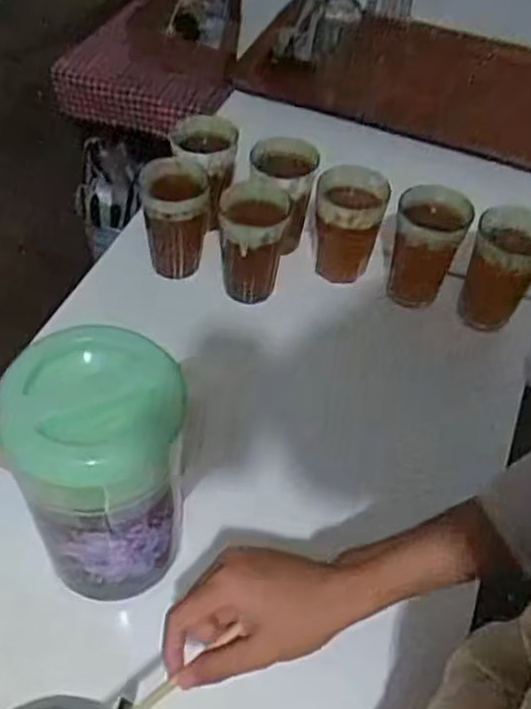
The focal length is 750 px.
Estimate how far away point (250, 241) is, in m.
0.790
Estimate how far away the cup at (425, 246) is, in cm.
83.3
